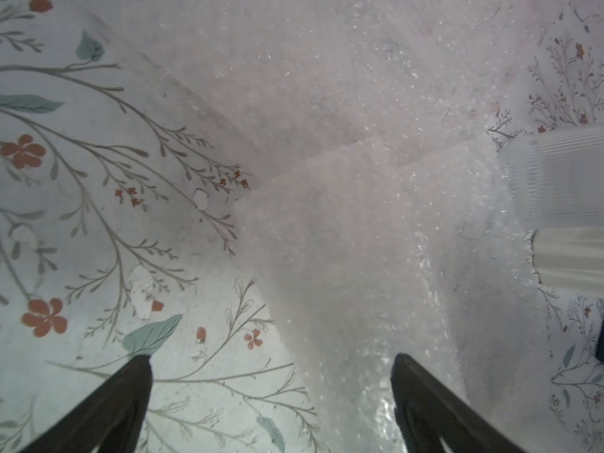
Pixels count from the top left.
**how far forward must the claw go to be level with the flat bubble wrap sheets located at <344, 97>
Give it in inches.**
About 5.1 inches.

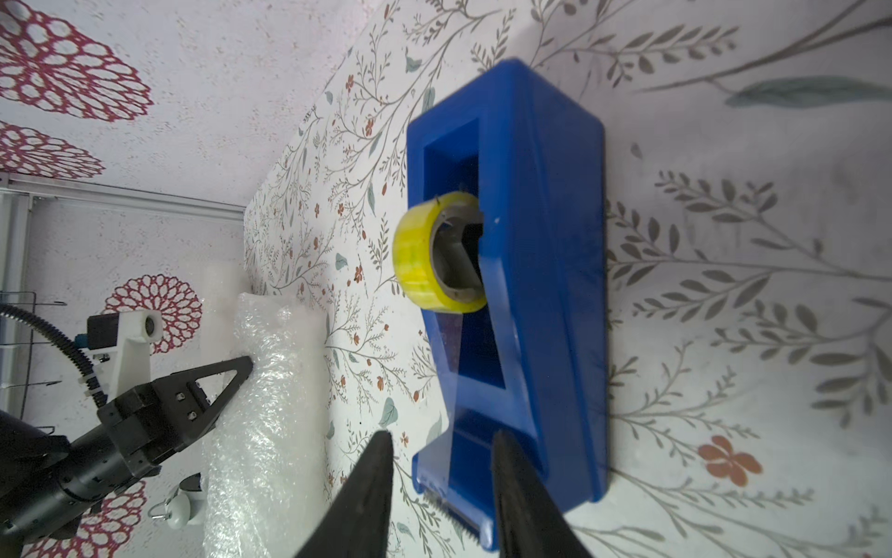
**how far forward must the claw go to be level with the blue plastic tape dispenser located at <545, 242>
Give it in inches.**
About 1.4 inches.

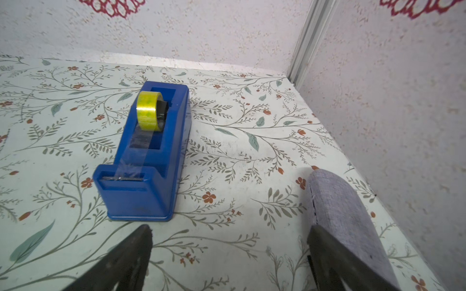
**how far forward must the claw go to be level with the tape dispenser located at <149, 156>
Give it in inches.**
About 2.9 inches.

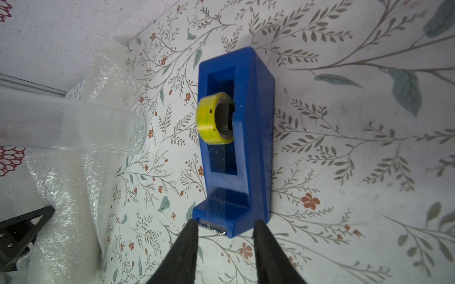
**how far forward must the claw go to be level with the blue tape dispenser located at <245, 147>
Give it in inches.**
About 1.9 inches.

